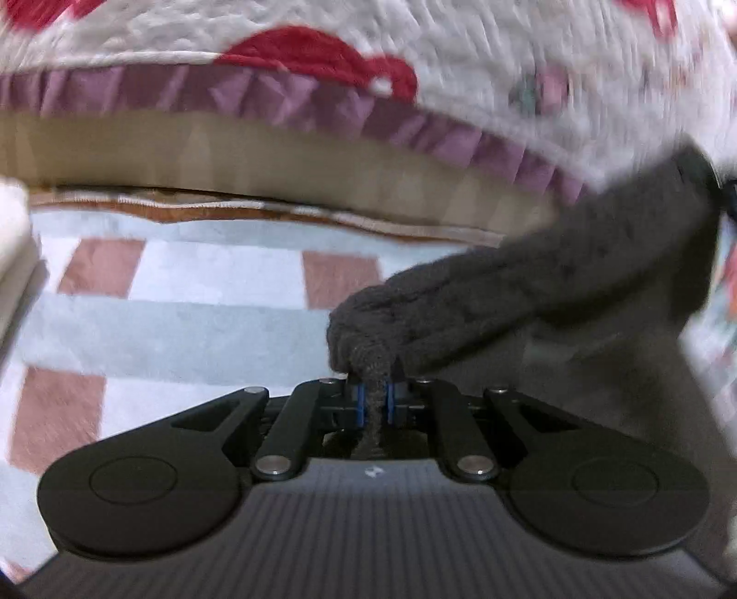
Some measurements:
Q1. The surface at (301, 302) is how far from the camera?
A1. 0.257 m

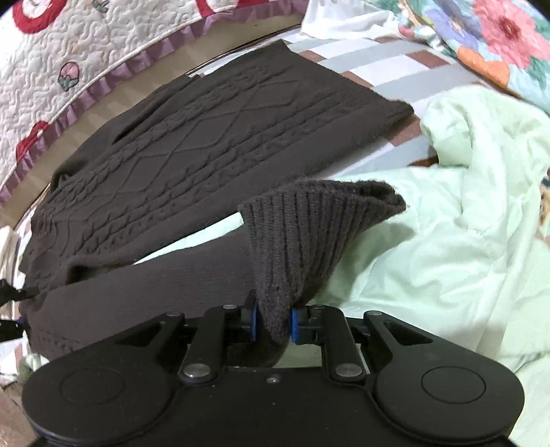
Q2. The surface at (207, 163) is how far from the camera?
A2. 0.306 m

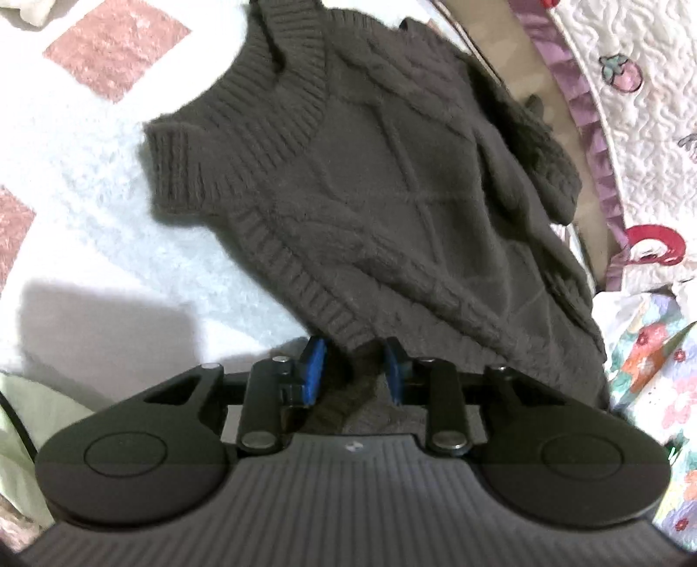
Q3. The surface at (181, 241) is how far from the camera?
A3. 0.132 m

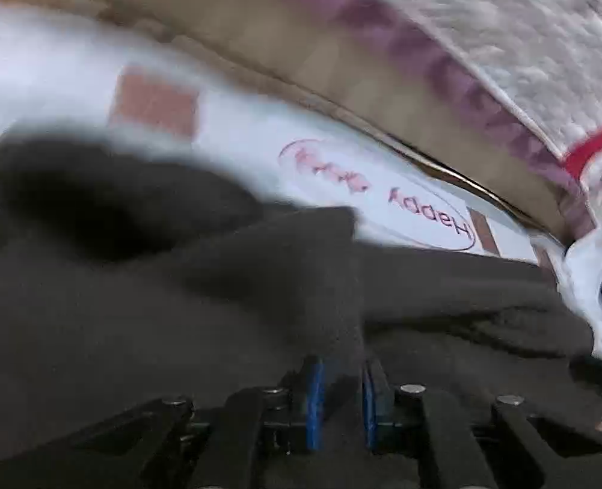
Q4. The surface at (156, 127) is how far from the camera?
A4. 0.328 m

